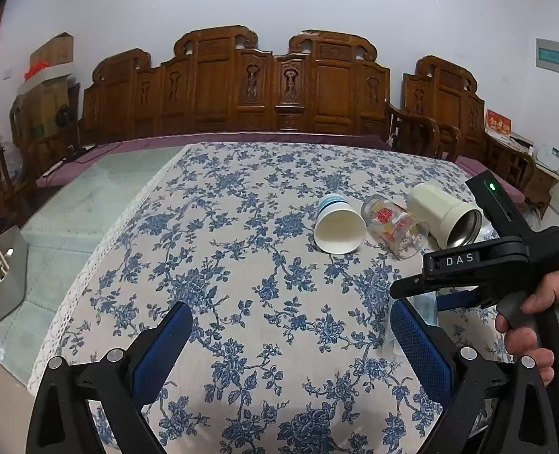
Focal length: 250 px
pixel (299, 63) camera range: 119.8cm.
pixel (104, 129) distance from lens: 131.7cm.
pixel (99, 235) z distance from camera: 36.7cm.
pixel (203, 292)/pixel (416, 78) farther from lens: Pixel (416, 78).
distance camera to pixel (370, 253): 34.7cm.
